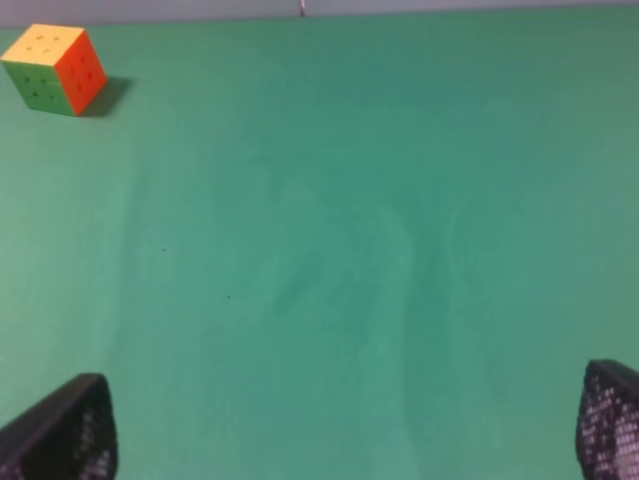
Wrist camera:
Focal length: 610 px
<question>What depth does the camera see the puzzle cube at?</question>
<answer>~53.4 centimetres</answer>
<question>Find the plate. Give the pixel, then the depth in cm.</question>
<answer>I can't tell, because I don't see any plate.</answer>
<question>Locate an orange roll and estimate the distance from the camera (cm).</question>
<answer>I don't see the orange roll anywhere in the frame.</answer>
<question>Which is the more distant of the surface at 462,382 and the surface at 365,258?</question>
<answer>the surface at 365,258</answer>
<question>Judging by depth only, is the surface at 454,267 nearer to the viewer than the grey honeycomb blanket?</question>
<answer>I can't find the grey honeycomb blanket in this picture.</answer>
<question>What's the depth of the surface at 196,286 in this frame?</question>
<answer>~43.8 centimetres</answer>
